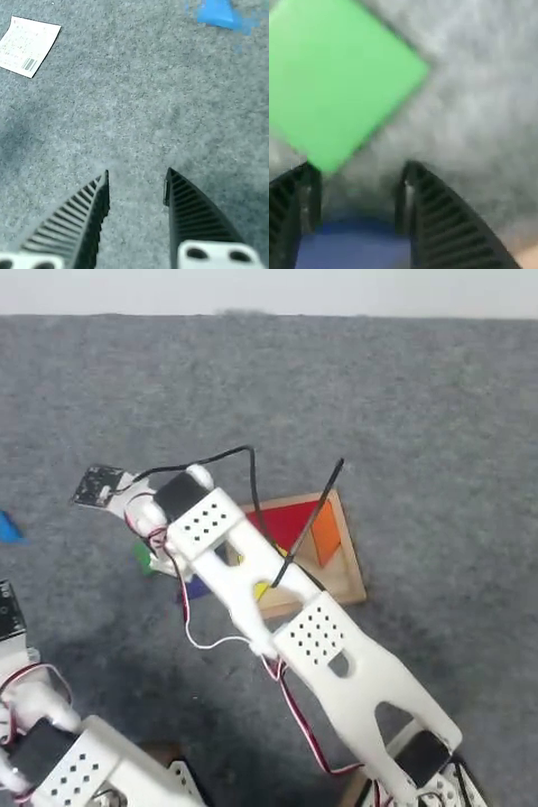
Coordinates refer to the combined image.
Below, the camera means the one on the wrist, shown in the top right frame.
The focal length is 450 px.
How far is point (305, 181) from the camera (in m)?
0.11
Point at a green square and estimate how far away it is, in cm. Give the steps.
Location: (322, 67)
Opposite edges: (274, 131), (372, 14)
Size in the image = sqrt((372 - 274)^2 + (131 - 14)^2) = 153 px
True size: about 3.4 cm
Distance from the camera = focal length * true size / size in the image = 450 * 3.4 / 153 = 10.0 cm
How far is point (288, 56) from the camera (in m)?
0.10
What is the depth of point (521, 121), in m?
0.11
